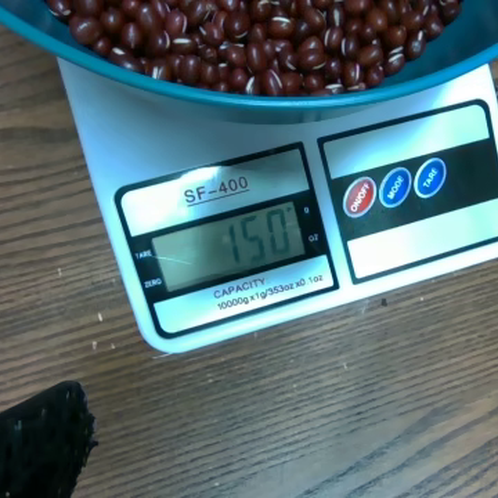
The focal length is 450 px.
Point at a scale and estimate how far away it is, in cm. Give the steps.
Position in the image: (274, 220)
Endpoints: (102, 212), (496, 100)
Size in the image = sqrt((496 - 102)^2 + (212 - 100)^2) = 410 px
Physical size ≈ 15.1 cm
Depth = focal length * physical size / size in the image = 450 * 15.1 / 410 = 16.6 cm
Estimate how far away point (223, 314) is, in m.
0.164
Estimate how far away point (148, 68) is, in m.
0.115
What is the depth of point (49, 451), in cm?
8.2
